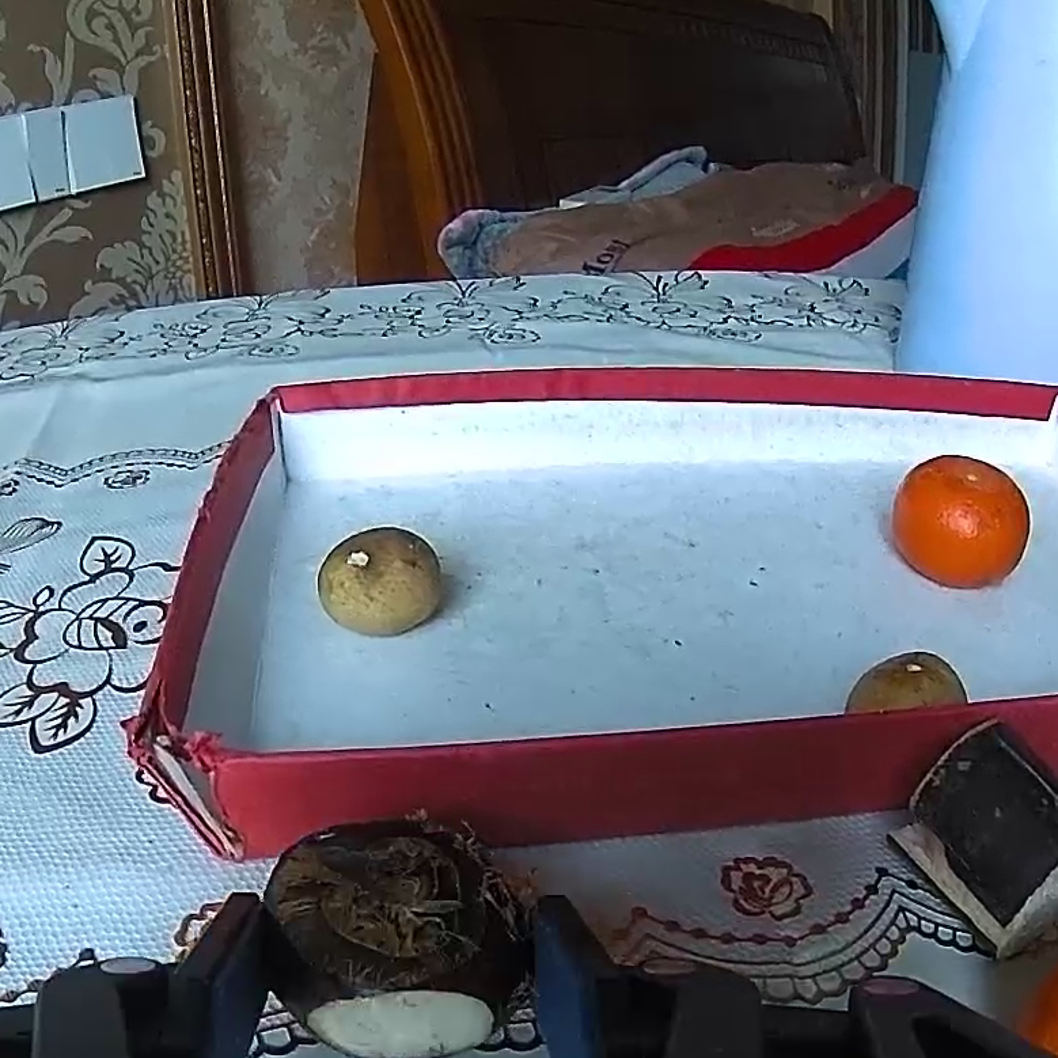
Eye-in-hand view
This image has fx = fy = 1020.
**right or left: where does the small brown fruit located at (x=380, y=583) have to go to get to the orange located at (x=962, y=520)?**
right

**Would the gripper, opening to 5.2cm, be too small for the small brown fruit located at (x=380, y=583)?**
nope

